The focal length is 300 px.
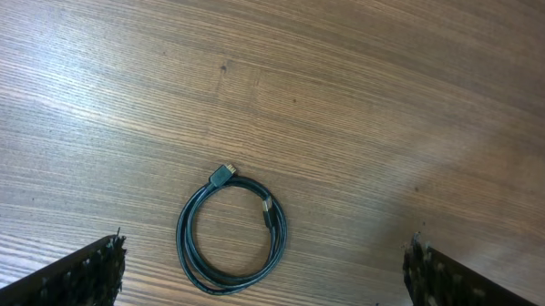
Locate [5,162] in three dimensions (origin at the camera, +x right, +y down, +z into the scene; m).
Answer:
(-0.253, 0.009, 0.273)

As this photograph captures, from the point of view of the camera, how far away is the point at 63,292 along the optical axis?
0.222 feet

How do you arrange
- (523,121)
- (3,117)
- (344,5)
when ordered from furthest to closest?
(523,121) > (344,5) > (3,117)

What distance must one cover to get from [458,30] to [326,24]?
0.171 metres

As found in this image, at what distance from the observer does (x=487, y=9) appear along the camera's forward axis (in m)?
0.369

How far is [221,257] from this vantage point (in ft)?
1.012

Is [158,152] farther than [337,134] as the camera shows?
No

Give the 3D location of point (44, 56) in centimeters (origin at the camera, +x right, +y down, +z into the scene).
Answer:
(-22.1, -9.3, 28.0)

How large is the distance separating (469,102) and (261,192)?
0.280 meters

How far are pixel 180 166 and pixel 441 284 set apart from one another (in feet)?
0.867

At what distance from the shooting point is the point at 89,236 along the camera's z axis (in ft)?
0.938

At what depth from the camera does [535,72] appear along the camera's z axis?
381mm

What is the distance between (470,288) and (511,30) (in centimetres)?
44.4

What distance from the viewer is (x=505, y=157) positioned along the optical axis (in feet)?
1.220

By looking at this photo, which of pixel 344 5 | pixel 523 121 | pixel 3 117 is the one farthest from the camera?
pixel 523 121

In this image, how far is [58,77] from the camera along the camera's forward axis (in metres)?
0.282

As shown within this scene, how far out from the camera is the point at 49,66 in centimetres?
28.1

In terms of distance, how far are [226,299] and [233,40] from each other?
0.273 meters

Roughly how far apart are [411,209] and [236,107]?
234 millimetres

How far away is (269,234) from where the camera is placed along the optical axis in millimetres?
318

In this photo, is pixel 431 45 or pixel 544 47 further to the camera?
pixel 544 47

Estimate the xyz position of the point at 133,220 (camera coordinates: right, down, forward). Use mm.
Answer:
(-139, 68, 293)

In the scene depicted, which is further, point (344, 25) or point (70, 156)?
point (344, 25)
